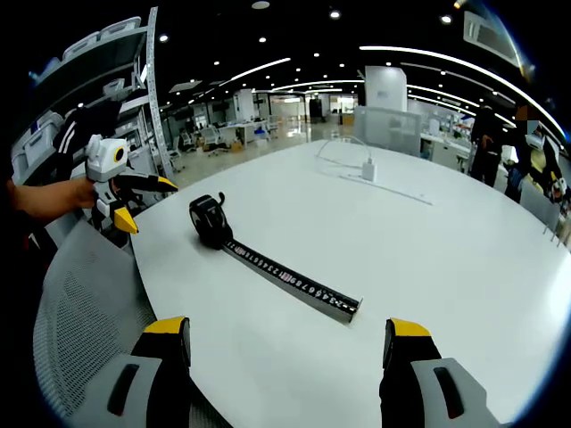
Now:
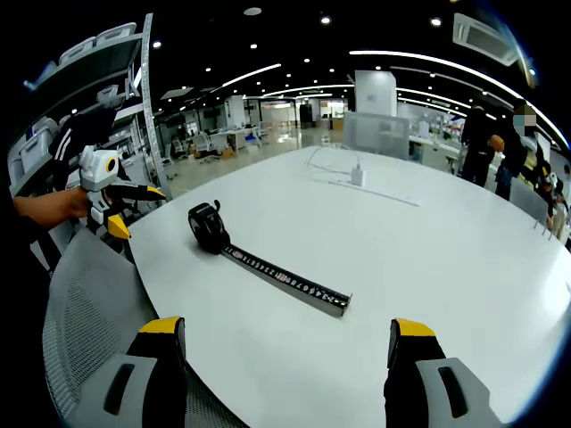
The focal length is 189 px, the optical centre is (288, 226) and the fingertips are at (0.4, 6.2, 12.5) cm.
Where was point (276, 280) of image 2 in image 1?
[279, 280]
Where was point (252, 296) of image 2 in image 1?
[253, 295]
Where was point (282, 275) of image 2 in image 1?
[286, 275]
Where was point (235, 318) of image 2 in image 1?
[234, 320]
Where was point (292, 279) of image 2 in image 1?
[297, 279]
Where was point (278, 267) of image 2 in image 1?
[283, 266]
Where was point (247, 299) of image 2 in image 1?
[249, 298]
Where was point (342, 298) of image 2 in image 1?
[351, 303]
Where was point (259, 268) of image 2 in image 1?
[262, 266]
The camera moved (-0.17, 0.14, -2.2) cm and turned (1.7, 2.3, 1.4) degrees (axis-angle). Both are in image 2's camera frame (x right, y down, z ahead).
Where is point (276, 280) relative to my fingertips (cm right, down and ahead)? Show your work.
Same point in image 1: (279, 280)
Lens distortion: small
Without the rotation = (279, 280) rotated by (-1.7, -2.3, -1.4) degrees = (273, 287)
Parallax in y = 287 - 280 = 7 px, too small to triangulate
Estimated depth ≈ 26.8 cm
Right of the camera ≈ -1.8 cm
Down from the camera ≈ 7.9 cm
Offset = (right, down, depth) - fingertips = (-1.8, 7.9, 26.8) - (0.4, 6.2, 12.5) = (-2.2, 1.7, 14.3) cm
Between the fingers? no
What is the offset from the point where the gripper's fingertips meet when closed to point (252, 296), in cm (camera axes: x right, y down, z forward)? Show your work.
Same point in image 1: (253, 295)
Lens distortion: small
Without the rotation = (253, 295) rotated by (-1.7, -2.3, -1.4) degrees = (246, 303)
Parallax in y = 303 - 296 = 7 px, too small to triangulate
Estimated depth ≈ 25.5 cm
Right of the camera ≈ -5.2 cm
Down from the camera ≈ 10.1 cm
Offset = (right, down, depth) - fingertips = (-5.2, 10.1, 25.5) - (0.4, 6.2, 12.5) = (-5.6, 3.9, 13.0) cm
Between the fingers? no
